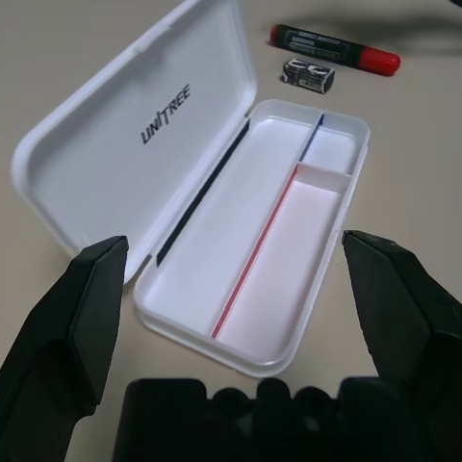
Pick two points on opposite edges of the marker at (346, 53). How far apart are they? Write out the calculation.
True size: about 12.5 cm
Edges: (271, 34), (398, 66)
Apparent size = sqrt((398 - 271)^2 + (66 - 34)^2) = 131 px
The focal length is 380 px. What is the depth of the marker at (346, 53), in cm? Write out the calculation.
Distance = focal length * true size / apparent size = 380 * 12.5 / 131 = 36.3 cm
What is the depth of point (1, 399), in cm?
6.5
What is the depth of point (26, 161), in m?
0.147
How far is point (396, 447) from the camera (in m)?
0.055
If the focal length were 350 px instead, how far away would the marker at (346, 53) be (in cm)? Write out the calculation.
Distance = focal length * true size / apparent size = 350 * 12.5 / 131 = 33.4 cm
